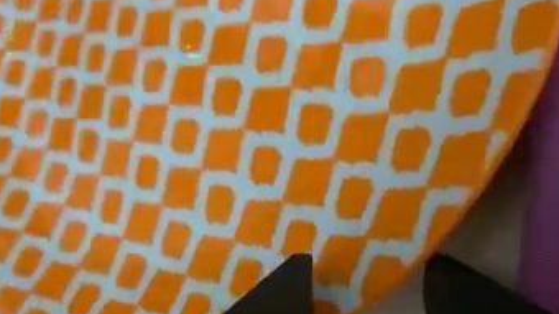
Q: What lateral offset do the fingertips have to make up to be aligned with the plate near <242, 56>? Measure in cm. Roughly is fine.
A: 3 to the left
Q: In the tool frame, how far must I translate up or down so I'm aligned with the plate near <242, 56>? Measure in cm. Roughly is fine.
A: 4 up
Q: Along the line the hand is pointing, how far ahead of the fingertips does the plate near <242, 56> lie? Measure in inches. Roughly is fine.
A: 2
